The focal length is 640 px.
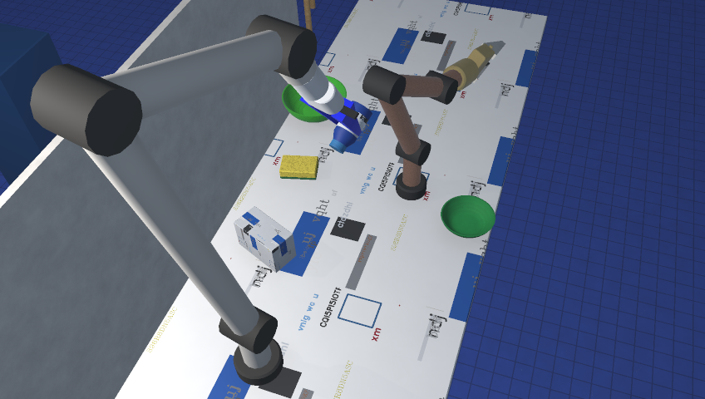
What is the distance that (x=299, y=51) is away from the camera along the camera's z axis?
878 millimetres

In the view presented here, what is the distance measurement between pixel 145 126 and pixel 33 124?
83.6cm

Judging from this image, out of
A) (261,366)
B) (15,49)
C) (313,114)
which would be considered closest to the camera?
(261,366)

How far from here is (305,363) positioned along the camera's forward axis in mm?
1239

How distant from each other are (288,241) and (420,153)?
0.34 metres

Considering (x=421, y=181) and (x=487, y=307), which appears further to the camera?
(x=487, y=307)

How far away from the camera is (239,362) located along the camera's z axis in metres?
1.21

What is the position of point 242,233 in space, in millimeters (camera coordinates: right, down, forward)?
(-236, 72, 1379)

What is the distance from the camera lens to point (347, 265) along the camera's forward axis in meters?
1.39

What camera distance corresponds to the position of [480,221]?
145.0 cm

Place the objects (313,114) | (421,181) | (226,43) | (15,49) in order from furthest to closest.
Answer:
(15,49)
(313,114)
(421,181)
(226,43)

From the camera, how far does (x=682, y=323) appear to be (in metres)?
2.08

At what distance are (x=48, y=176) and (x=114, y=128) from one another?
76.0 cm

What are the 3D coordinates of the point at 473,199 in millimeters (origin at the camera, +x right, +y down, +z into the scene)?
(275, 1, 1465)

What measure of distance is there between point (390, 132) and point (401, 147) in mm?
257

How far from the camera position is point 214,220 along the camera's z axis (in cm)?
204.9

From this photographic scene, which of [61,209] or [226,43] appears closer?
[226,43]

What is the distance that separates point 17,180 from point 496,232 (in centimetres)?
163.0

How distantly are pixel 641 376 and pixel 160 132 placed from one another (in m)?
1.58

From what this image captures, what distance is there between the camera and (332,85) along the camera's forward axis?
1.01 metres

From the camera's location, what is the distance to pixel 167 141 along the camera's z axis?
5.489 ft

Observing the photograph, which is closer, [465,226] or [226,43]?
[226,43]

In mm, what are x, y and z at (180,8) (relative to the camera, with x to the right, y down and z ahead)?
(-426, -473, 1599)
